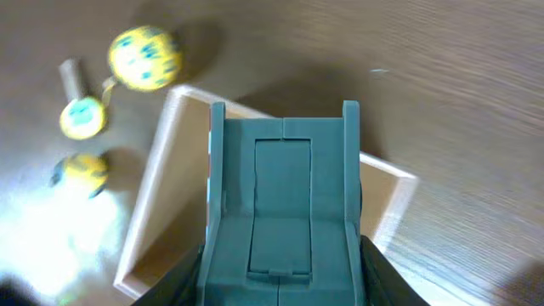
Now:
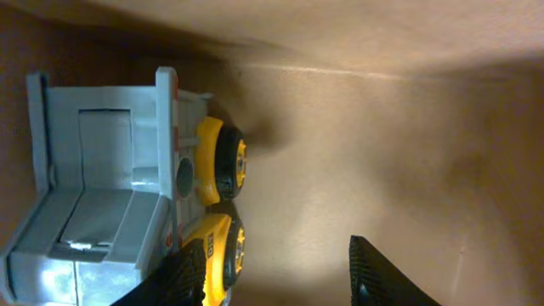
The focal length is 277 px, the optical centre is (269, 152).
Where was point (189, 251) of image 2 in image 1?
on the gripper
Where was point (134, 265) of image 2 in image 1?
moved
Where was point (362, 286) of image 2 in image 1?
on the gripper
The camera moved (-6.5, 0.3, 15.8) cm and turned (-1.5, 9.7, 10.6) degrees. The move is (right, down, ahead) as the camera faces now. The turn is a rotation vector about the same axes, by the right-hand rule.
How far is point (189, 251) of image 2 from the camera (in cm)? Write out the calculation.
Match in image 1: it moves with the camera, so can't triangulate
Depth ≈ 8.2 cm
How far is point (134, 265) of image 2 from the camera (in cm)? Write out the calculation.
Match in image 1: it moved, so can't triangulate
Depth ≈ 7.3 cm
